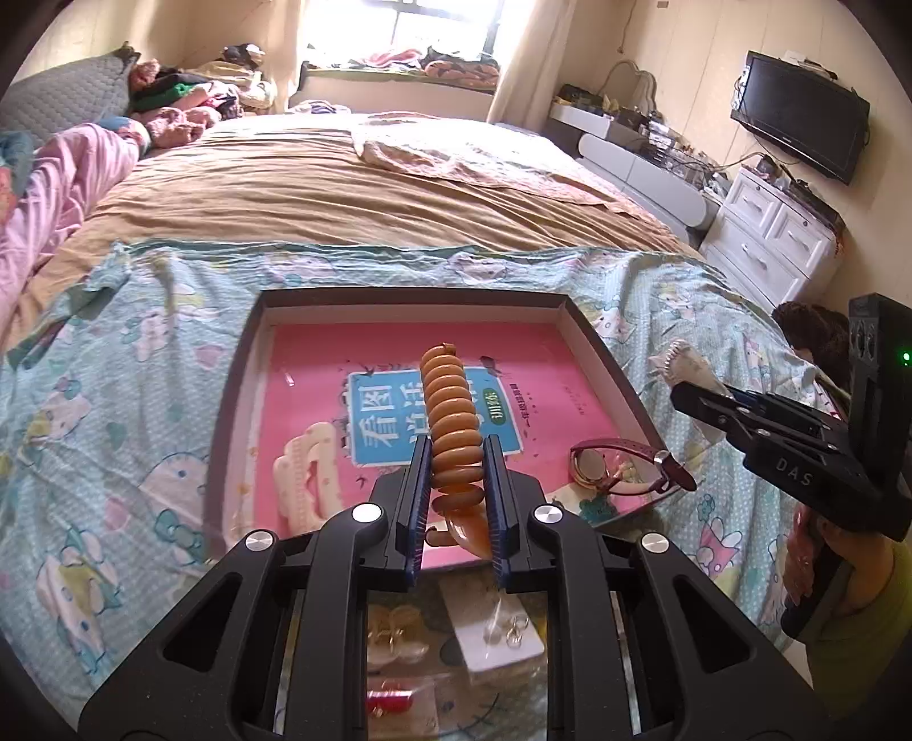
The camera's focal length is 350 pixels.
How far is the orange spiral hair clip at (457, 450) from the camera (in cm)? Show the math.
True size ≈ 1.6 cm
Endpoints: (432, 452), (482, 449)
Size in pixels = √((482 − 432)² + (452 − 449)²) = 50 px
Distance = focal length × true size / size in pixels = 350 × 1.6 / 50 = 11.2 cm
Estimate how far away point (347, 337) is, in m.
0.30
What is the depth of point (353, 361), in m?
0.28
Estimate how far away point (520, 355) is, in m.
0.32
